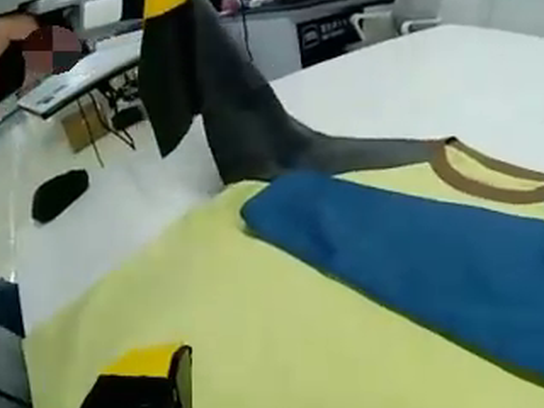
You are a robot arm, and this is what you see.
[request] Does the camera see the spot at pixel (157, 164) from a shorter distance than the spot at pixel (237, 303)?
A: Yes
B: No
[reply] B
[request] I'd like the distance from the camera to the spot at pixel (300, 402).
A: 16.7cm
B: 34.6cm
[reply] A
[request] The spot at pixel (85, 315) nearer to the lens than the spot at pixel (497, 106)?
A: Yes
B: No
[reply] A
